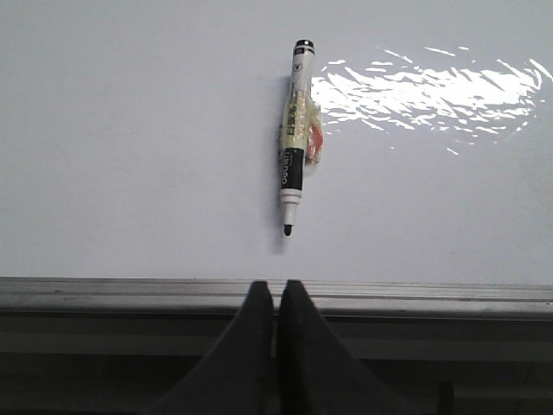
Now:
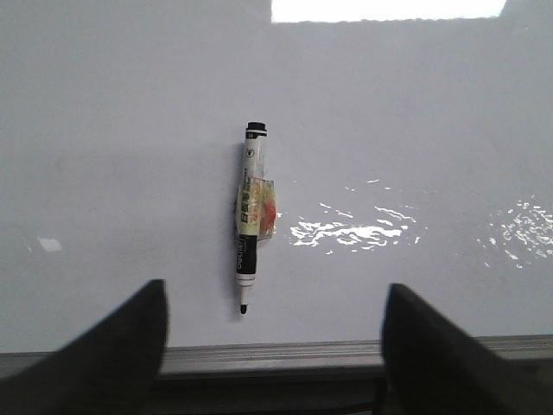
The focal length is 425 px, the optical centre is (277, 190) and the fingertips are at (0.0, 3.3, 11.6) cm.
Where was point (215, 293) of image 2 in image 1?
[256, 222]
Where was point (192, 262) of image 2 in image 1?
[232, 188]
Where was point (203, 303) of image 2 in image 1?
[242, 231]
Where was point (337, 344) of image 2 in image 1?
[395, 285]
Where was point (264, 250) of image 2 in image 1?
[311, 178]
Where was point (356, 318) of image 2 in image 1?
[416, 256]
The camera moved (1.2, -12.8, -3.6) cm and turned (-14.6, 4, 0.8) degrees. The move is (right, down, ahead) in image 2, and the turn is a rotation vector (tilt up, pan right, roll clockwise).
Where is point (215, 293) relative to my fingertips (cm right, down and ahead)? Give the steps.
Match in image 1: (256, 222)
Lens distortion: small
With the camera's turn undone = (256, 222) rotated by (14.6, -4, -0.8) degrees = (225, 113)
Parallax in y = 113 − 293 = -180 px
Pixels from centre = 113 − 190 = -77 px
Depth = (focal length × move down − pixels from centre × move ahead) / parallax = (425 × (-12.8) − (-77) × (-3.6)) / (-180) = (-5440 − 277.2) / (-180) = -5717.2 / (-180) = 31.8 cm
Right of the camera = (x − centre x) × depth / focal length = (215 − 277) × 31.8 / 425 = -4.6 cm
Down from the camera = (y − centre y) × depth / focal length = (293 − 190) × 31.8 / 425 = 7.7 cm
Offset = (right, down, depth) − fingertips = (-4.6, 7.7, 31.8) − (0.0, 3.3, 11.6) = (-4.6, 4.4, 20.2) cm
Between the fingers? no
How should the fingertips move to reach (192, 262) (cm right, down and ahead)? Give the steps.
Match in image 1: (232, 188)
Lens distortion: small
With the camera's turn undone = (232, 188) rotated by (14.6, -4, -0.8) degrees = (199, 77)
Parallax in y = 77 − 262 = -185 px
Pixels from centre = 77 − 190 = -113 px
Depth = (focal length × move down − pixels from centre × move ahead) / parallax = (425 × (-12.8) − (-113) × (-3.6)) / (-185) = (-5440 − 406.8) / (-185) = -5846.8 / (-185) = 31.6 cm
Right of the camera = (x − centre x) × depth / focal length = (192 − 277) × 31.6 / 425 = -6.3 cm
Down from the camera = (y − centre y) × depth / focal length = (262 − 190) × 31.6 / 425 = 5.4 cm
Offset = (right, down, depth) − fingertips = (-6.3, 5.4, 31.6) − (0.0, 3.3, 11.6) = (-6.3, 2.1, 20.0) cm
Between the fingers? no
